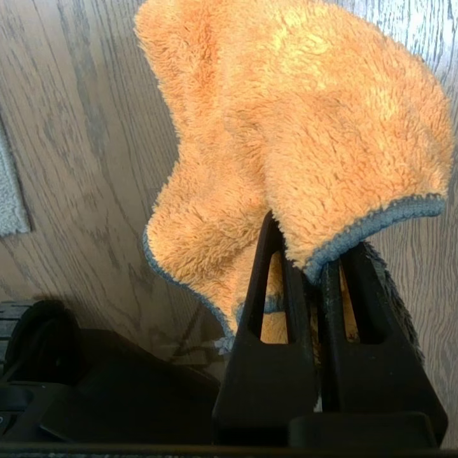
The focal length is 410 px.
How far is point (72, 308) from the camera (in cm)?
54.3
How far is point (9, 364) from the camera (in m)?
0.43
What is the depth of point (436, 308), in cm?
52.2
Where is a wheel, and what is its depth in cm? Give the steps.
Location: (15, 328)
Endpoints: (15, 301), (18, 368)
Size in pixels = √((18 − 15)² + (368 − 301)²) = 67 px
Real size ≈ 7.8 cm
Depth = focal length × real size / size in pixels = 410 × 7.8 / 67 = 47.7 cm
